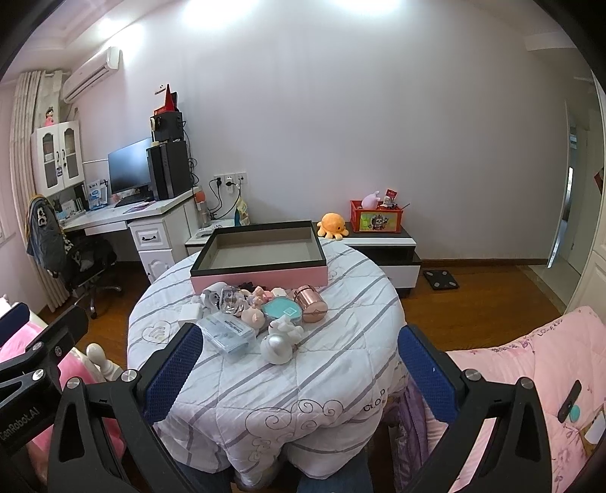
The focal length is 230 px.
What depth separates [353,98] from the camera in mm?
1254

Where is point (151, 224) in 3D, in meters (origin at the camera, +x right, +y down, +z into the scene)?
(-0.866, -0.209, 1.163)

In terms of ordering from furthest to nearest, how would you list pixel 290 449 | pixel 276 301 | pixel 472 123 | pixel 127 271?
pixel 127 271, pixel 472 123, pixel 276 301, pixel 290 449

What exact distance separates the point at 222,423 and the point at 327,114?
5.322ft

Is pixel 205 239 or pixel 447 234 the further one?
pixel 447 234

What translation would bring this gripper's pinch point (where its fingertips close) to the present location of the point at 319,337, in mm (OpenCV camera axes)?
(31, 85, 224)

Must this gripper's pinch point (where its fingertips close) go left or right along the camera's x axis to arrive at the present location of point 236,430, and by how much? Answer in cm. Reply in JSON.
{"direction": "left", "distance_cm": 8.1}

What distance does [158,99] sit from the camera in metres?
1.053

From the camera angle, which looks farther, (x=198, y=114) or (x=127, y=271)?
(x=127, y=271)

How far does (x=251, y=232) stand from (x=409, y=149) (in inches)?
53.88

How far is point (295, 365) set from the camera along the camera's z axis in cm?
30.6

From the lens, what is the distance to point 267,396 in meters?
0.262

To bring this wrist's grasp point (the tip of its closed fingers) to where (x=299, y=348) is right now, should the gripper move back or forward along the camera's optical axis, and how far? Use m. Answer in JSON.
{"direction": "forward", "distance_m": 0.206}

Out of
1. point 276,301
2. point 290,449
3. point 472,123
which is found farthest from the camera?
point 472,123

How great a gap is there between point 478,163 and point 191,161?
224.9cm

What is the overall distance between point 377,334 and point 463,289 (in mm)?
1632

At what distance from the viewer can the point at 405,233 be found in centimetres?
145.2

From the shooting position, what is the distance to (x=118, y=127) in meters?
1.323

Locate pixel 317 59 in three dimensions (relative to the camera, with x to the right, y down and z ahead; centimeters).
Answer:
(12.5, -134.2, 113.0)

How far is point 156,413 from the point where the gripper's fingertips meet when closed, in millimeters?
90

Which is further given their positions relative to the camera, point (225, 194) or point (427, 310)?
point (225, 194)

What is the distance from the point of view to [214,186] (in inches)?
62.29

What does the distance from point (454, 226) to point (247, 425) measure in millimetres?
2002

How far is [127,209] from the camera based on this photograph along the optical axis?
1259 millimetres

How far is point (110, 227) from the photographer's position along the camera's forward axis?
3.849 feet

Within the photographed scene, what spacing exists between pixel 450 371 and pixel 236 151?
5.534ft

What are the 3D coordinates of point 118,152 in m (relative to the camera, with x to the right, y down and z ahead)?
(-1.433, -0.854, 1.289)
